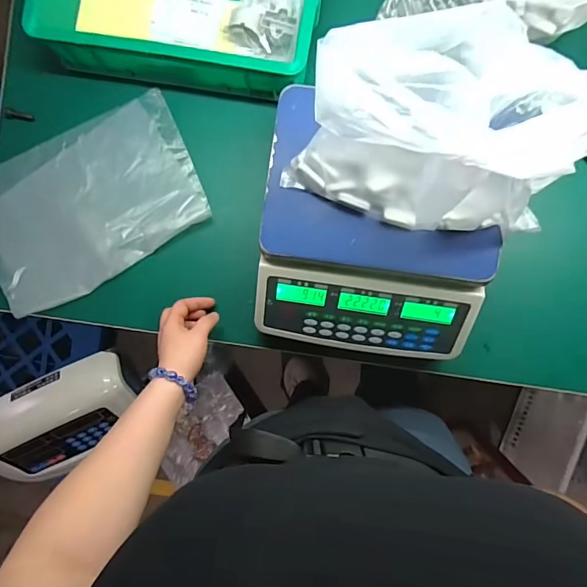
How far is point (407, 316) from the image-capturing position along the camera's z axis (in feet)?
1.619

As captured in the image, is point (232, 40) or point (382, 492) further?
point (232, 40)

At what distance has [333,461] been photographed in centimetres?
34.8

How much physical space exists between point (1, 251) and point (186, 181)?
0.281 metres

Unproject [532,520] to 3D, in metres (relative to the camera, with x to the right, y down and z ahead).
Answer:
(0.176, 0.167, 0.310)

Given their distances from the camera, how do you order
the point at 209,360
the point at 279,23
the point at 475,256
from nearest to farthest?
the point at 475,256
the point at 279,23
the point at 209,360

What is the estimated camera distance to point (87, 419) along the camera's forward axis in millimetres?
616

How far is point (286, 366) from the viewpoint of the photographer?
1269mm

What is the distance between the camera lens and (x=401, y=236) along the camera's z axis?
457mm

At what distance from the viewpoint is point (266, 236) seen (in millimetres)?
462

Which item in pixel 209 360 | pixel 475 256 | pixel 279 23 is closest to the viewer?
pixel 475 256

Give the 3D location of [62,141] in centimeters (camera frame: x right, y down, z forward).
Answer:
(-32.0, -20.9, 58.4)

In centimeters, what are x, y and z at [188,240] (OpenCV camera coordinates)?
(-14.3, -7.1, 57.2)

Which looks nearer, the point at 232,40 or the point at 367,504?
the point at 367,504

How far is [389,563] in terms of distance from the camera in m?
0.323

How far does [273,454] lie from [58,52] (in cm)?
57.8

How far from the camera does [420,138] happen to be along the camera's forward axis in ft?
0.926

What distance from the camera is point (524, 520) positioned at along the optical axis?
1.024ft

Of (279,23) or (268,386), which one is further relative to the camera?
(268,386)

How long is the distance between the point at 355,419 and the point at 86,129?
528 mm

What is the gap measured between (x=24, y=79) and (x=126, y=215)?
26.4 centimetres

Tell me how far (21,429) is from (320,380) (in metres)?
0.849
